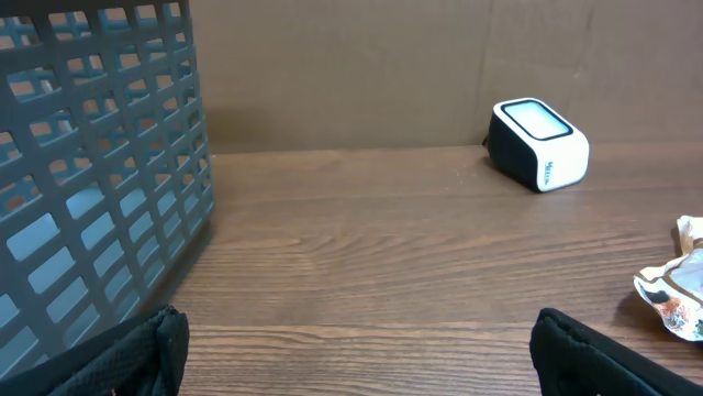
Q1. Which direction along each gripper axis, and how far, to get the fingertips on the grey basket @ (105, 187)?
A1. Left 0.158 m / down 0.021 m / forward 0.136 m.

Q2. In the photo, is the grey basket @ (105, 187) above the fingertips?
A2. Yes.

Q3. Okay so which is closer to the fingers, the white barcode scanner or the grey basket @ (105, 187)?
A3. The grey basket.

